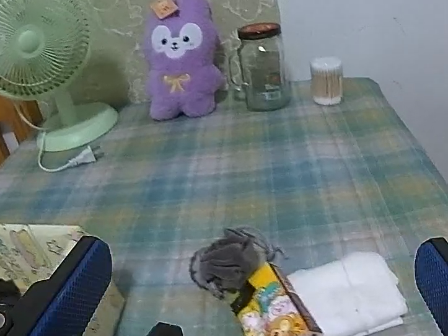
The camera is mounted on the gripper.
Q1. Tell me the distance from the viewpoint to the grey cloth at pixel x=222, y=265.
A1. Roughly 29.8 centimetres

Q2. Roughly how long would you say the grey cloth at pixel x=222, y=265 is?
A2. Roughly 7.2 centimetres

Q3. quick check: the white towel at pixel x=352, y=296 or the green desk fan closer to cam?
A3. The white towel

